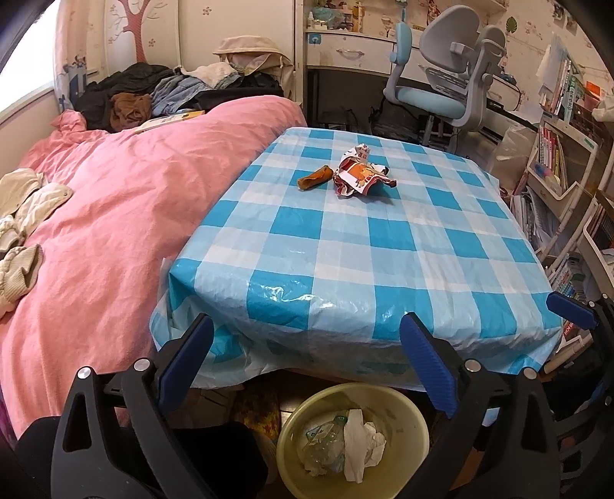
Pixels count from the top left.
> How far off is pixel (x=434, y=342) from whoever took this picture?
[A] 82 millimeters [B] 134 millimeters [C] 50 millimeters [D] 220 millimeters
A
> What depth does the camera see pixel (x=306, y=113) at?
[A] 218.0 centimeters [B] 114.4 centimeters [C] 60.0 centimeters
B
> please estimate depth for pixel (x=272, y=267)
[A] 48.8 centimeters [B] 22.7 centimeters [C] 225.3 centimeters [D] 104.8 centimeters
B
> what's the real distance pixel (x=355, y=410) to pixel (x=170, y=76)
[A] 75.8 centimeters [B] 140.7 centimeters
B
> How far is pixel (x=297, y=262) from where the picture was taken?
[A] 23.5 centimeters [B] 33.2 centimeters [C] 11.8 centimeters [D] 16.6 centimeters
A
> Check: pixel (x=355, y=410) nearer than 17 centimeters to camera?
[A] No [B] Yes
A
